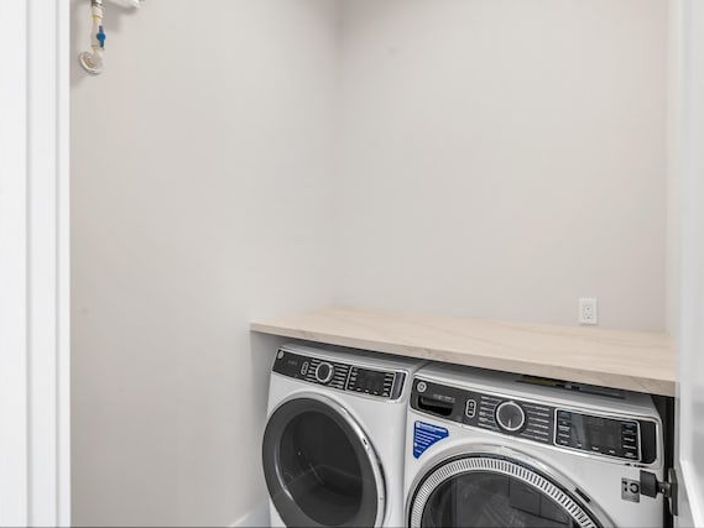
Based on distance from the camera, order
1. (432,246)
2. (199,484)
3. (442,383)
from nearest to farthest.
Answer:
(442,383)
(199,484)
(432,246)

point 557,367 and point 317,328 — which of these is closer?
point 557,367

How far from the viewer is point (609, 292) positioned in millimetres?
1567

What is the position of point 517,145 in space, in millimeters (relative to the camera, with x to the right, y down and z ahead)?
(713, -510, 1743)

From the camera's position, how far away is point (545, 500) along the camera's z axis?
3.57 ft

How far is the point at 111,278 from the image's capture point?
1241 millimetres

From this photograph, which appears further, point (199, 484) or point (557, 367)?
point (199, 484)

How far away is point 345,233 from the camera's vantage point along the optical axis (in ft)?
7.25

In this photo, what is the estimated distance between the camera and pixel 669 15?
140cm

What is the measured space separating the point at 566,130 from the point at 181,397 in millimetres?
1785

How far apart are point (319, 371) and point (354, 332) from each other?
19 cm

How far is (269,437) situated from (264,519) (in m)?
0.46

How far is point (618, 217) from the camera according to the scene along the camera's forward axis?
5.07 feet

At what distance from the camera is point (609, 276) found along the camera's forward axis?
1.56 meters

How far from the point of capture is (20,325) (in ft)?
1.23

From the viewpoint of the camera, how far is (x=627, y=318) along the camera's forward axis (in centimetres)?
154

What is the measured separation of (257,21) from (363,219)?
3.25 feet

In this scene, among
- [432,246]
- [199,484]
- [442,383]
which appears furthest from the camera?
[432,246]

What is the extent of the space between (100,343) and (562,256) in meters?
1.67

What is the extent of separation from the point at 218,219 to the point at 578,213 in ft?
4.62

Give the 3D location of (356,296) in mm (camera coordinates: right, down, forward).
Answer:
(29, 170, 2174)

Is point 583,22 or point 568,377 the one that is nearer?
point 568,377

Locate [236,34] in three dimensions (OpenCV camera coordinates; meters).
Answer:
(-0.44, -0.89, 1.61)
